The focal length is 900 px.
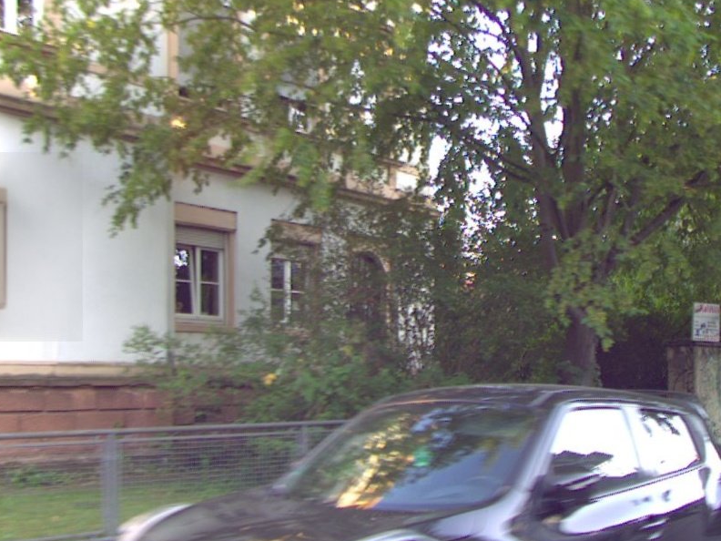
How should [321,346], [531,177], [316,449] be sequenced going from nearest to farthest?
[316,449], [321,346], [531,177]

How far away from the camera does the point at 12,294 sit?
1198 centimetres

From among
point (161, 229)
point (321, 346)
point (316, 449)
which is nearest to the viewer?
point (316, 449)

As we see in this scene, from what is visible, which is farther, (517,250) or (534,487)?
(517,250)

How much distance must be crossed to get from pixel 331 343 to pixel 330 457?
20.4 ft

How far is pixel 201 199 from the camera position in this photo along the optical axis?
15.0m

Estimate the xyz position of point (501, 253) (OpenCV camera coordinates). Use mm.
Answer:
(2014, -214, 13082)

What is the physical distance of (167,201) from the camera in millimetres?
13735

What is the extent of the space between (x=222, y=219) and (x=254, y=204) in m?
0.77

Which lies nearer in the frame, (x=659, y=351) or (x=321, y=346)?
(x=321, y=346)

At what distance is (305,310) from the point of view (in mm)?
13274

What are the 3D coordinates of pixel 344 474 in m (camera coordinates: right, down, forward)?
(-0.07, 0.90, 4.07)

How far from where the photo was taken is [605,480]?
14.7 ft

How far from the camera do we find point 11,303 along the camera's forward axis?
39.3 feet

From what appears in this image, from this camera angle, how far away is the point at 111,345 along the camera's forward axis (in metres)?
12.7

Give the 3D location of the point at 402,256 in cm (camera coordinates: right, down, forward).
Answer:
(52, -16, 1133)

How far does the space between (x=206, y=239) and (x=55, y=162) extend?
11.0 feet

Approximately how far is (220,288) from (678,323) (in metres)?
7.83

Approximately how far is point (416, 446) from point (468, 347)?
29.1 ft

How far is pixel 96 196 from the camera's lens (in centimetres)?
1279

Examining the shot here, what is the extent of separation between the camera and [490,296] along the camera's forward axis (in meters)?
11.7

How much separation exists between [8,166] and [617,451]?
969 centimetres
